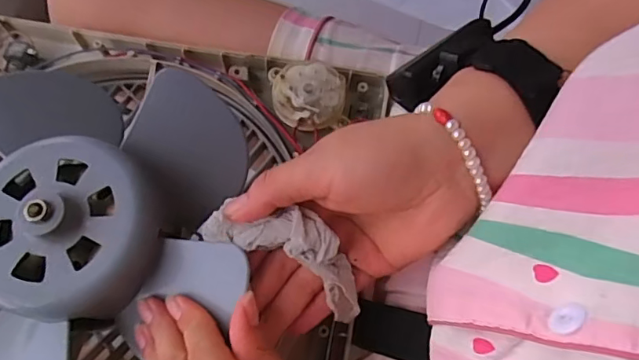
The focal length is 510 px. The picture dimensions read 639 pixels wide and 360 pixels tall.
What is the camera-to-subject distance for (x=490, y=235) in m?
0.242

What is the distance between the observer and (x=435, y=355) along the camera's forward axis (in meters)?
0.262

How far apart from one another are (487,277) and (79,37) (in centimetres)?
35.6

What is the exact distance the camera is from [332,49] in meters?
0.416

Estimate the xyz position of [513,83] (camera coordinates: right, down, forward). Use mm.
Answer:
(97, -48, 256)

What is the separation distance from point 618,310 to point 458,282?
0.238 ft

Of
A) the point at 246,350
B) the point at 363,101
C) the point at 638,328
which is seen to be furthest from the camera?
the point at 363,101

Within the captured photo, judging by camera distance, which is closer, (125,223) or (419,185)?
(419,185)

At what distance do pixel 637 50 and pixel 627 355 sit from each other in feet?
0.402

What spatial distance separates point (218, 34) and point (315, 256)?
23.1cm

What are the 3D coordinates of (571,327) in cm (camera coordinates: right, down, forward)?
(10.2, 6.0, 20.8)

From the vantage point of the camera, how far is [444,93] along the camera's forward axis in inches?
10.24

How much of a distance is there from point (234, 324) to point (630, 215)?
18.5 cm

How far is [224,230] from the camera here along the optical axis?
28.0 cm

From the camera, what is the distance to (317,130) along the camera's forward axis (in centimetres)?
36.6

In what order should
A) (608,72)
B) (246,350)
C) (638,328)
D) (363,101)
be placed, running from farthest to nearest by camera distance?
(363,101), (246,350), (608,72), (638,328)

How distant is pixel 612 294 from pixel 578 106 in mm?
83

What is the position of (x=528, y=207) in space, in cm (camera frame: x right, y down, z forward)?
(9.5, 1.2, 23.2)

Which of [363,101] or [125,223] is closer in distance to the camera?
[125,223]

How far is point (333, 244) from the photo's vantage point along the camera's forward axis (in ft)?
0.870

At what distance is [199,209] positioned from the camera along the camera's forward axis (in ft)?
1.075

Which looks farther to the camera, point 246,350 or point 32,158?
point 32,158

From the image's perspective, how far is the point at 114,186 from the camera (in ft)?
0.964
